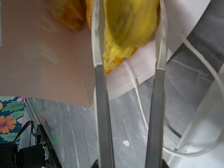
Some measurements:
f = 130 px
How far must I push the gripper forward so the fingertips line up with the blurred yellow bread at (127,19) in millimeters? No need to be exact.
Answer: About 87 millimetres along the axis.
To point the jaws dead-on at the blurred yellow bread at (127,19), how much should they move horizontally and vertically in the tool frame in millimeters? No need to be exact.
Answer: 1 millimetre right and 89 millimetres up, roughly.
